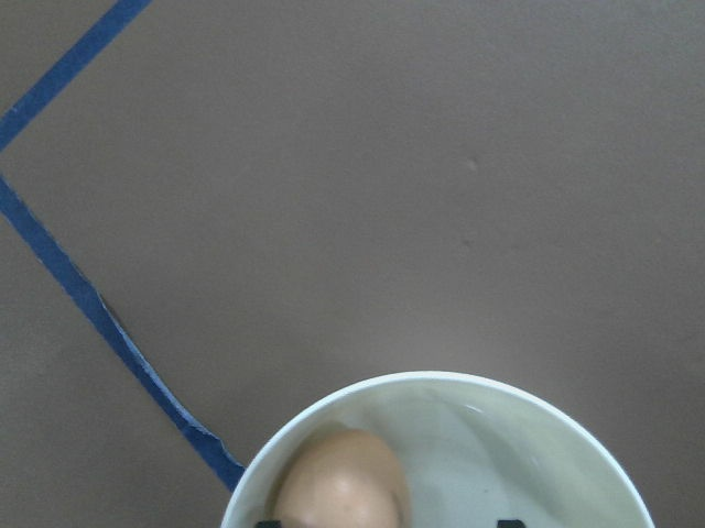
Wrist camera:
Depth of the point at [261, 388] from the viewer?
0.192m
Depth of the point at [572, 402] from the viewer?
0.181m
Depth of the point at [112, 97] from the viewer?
0.201m
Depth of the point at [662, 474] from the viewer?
0.177m
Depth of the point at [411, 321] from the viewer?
0.187m
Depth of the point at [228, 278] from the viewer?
0.195m
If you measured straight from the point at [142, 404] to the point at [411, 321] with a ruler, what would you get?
0.108m
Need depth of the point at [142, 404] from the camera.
0.197m
